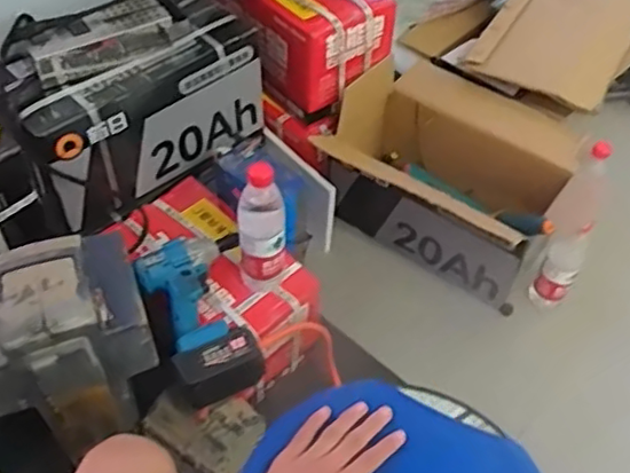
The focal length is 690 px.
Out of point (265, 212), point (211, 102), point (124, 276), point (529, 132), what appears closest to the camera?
point (124, 276)

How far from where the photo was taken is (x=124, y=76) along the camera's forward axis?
1.039m

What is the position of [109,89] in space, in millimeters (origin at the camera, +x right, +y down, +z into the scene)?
(-302, -215, 1018)

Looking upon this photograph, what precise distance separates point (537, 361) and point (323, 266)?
424 mm

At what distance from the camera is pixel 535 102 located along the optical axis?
1.338m

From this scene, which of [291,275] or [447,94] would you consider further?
[447,94]

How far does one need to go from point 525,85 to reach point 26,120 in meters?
0.882

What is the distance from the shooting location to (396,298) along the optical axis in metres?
1.258

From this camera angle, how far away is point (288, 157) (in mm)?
1273

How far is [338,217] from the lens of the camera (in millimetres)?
1351

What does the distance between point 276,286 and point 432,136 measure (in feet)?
1.648

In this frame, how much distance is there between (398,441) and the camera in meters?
0.652

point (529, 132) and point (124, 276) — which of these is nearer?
point (124, 276)

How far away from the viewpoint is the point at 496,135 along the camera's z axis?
1.265 metres

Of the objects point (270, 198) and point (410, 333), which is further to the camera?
point (410, 333)

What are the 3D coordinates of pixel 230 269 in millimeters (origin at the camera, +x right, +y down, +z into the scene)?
(-131, 52, 1079)

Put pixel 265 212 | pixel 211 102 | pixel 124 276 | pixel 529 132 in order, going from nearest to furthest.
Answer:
1. pixel 124 276
2. pixel 265 212
3. pixel 211 102
4. pixel 529 132

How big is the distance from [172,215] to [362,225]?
394mm

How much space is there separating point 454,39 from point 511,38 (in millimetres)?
207

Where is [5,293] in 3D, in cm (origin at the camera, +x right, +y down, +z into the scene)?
(-34.6, 6.4, 77.6)

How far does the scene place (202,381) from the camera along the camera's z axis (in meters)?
0.880

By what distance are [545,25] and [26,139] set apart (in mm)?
988

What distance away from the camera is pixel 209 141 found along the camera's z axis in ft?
3.873
